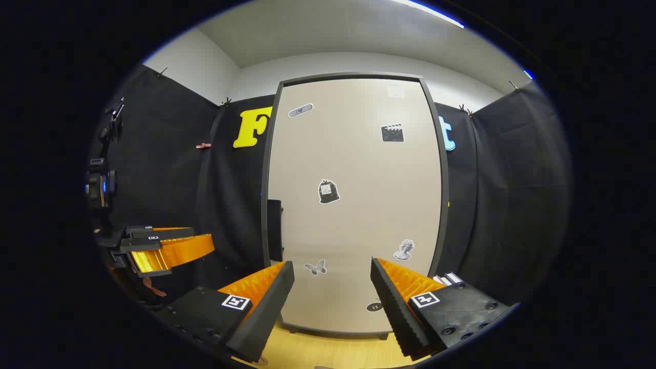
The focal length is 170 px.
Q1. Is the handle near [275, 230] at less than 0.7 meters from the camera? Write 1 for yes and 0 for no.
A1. 1

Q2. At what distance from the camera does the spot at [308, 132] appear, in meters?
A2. The depth is 0.328 meters.

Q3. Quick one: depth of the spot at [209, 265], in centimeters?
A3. It's about 76.4 centimeters away.

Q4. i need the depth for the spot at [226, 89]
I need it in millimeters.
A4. Close to 1038 millimeters.

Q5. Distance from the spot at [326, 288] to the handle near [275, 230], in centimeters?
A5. Somewhere around 18.2 centimeters.

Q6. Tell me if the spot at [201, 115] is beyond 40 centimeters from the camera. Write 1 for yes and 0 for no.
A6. 1

